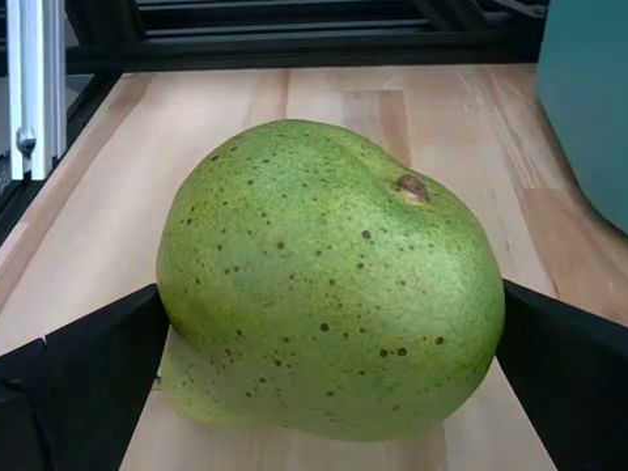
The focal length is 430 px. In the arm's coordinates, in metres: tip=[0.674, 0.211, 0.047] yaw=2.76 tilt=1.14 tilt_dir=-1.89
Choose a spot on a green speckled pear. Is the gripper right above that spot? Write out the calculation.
Green speckled pear: at (330, 274)
Spot straight below the gripper: (336, 304)
Offset right in the image ≈ 0.000 m
Offset up in the image ≈ -0.014 m (measured parallel to the ground, though from here the point appears above the landing spot)
Image right, in the arm's axes = (cos(yaw), sin(yaw)) = (cos(2.76), sin(2.76)) = (-0.928, 0.372)
Image up, in the arm's axes = (-sin(yaw), cos(yaw)) = (-0.372, -0.928)
Move = offset right × image right + offset up × image up = 0.000 × (-0.928, 0.372) + (-0.014) × (-0.372, -0.928) = (0.005, 0.013) m
New position = tip + move = (0.674, 0.211) + (0.005, 0.013) = (0.679, 0.224) m
Distance to move = √(0.005² + 0.013²) = 0.014 m
Lined up (within 0.02 m)? 0.014 < 0.02, so yes
